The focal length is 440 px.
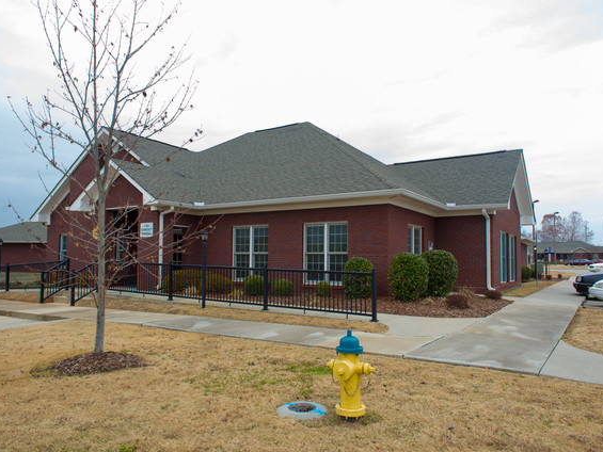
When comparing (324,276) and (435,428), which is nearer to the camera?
(435,428)

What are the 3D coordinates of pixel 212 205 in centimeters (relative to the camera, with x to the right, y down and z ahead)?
(-339, -80, 1686)

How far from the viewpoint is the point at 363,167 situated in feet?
51.1

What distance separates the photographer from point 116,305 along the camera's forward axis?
44.0 ft

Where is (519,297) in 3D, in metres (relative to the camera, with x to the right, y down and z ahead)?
(8.30, 2.75, 17.11)

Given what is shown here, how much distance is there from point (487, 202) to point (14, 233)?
125 ft

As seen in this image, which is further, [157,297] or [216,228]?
[216,228]

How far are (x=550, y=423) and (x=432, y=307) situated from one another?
8.32 m

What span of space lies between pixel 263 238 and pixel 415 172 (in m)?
9.52

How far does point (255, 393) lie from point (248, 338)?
11.2 ft

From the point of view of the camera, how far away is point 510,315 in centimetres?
1203

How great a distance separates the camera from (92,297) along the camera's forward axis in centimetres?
1521

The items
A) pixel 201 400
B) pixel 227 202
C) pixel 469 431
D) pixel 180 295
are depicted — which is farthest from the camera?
pixel 227 202

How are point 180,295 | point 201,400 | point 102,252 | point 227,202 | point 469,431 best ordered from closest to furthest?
point 469,431, point 201,400, point 102,252, point 180,295, point 227,202

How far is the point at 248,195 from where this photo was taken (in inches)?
656

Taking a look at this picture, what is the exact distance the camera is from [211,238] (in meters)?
17.9

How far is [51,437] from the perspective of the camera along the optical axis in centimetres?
396

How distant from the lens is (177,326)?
985cm

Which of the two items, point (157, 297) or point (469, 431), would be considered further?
point (157, 297)

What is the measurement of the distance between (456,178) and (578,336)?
39.7 feet

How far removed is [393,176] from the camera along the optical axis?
715 inches

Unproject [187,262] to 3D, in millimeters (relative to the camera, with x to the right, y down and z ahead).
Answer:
(-4743, 1528, 18260)

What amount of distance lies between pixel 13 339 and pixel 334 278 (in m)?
9.23
